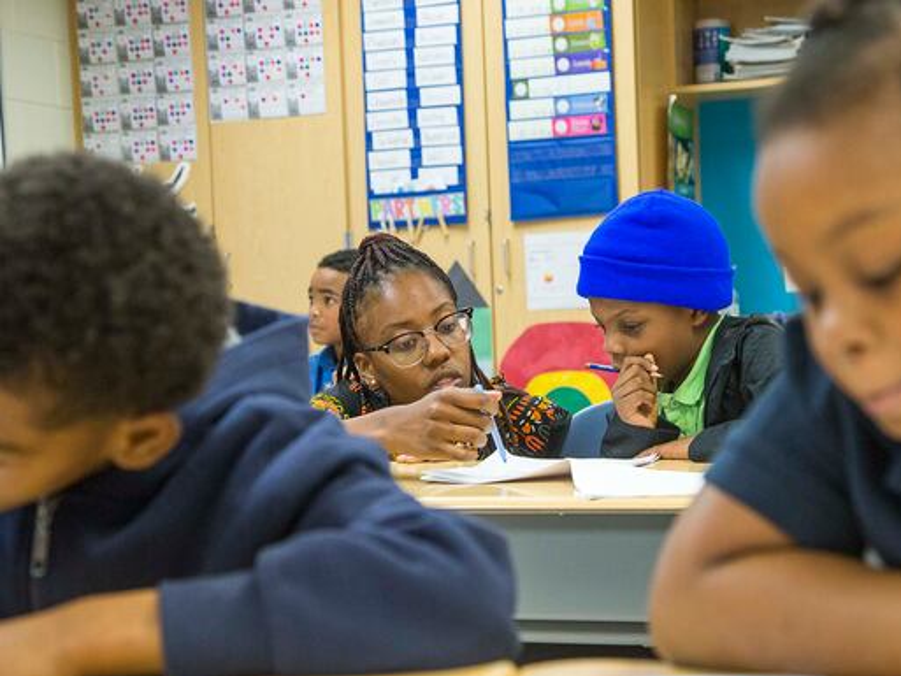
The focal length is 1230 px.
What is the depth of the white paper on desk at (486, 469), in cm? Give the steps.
Edges: (421, 475), (569, 461)
True span ≈ 25.4 cm
Apparent span = √((569 - 421)² + (475 - 461)²) = 149 px
Depth = focal length × true span / apparent span = 1230 × 25.4 / 149 = 209.7 cm
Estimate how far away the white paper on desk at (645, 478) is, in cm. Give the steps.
Edges: (571, 479), (703, 479)
True span ≈ 20.8 cm
Apparent span = 703 - 571 = 132 px
Depth = focal length × true span / apparent span = 1230 × 20.8 / 132 = 193.8 cm
